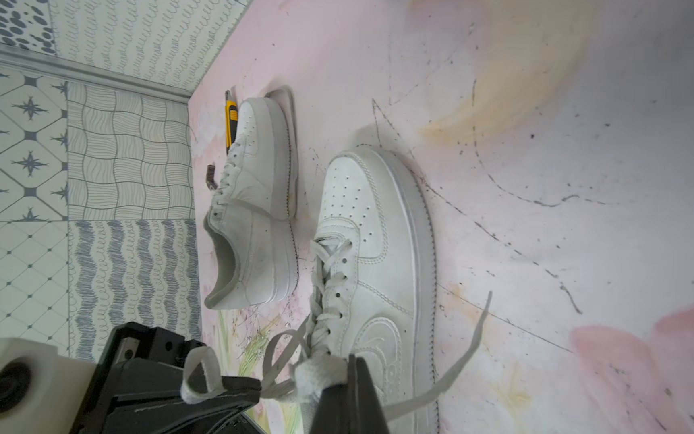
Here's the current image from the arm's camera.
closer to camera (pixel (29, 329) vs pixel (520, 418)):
pixel (520, 418)
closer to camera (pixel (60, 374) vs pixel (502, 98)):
pixel (60, 374)
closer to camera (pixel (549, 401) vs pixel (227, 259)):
pixel (549, 401)
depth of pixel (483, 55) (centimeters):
20.4
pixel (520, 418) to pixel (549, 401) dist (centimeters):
2.6
